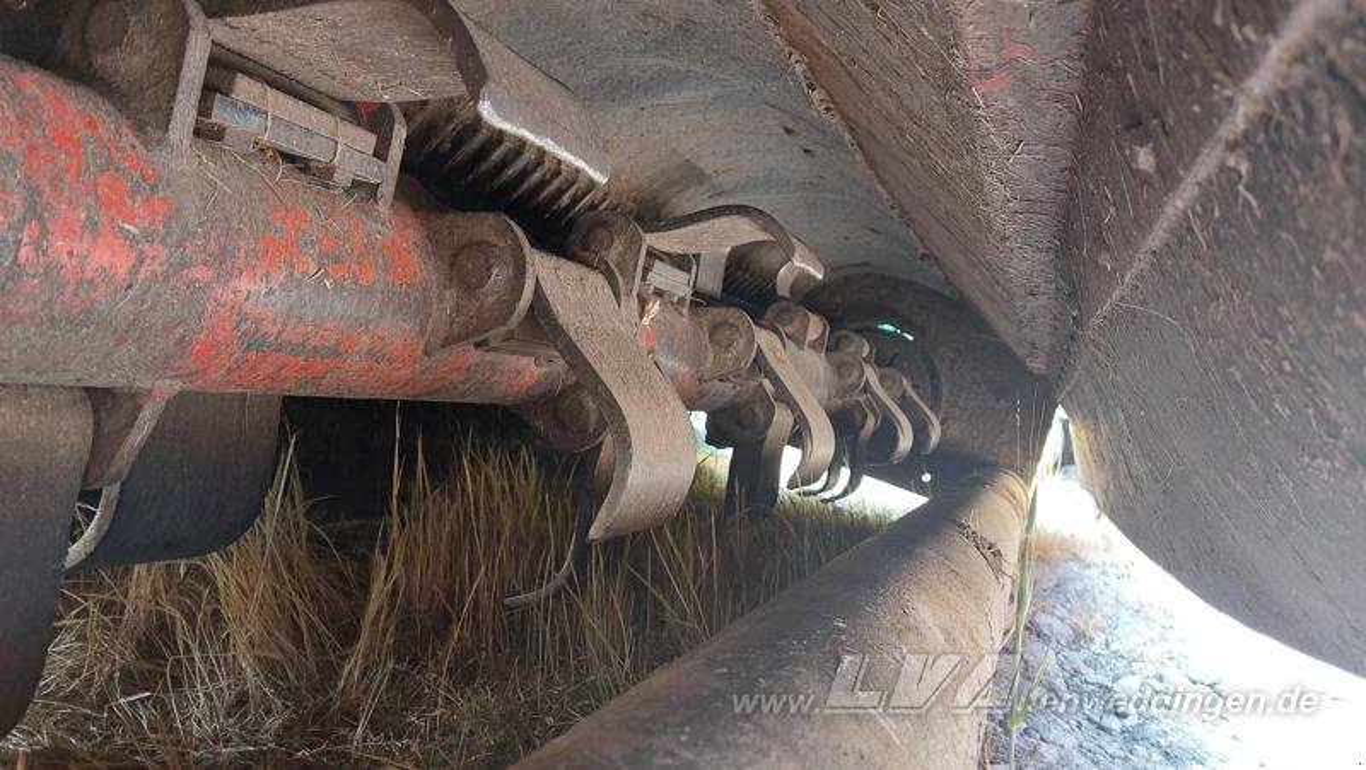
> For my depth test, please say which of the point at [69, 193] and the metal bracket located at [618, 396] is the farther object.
The metal bracket located at [618, 396]
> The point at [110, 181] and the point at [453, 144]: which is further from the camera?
The point at [453, 144]
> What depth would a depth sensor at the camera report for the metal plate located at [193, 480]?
73.0 cm
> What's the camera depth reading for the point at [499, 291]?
66.6 cm
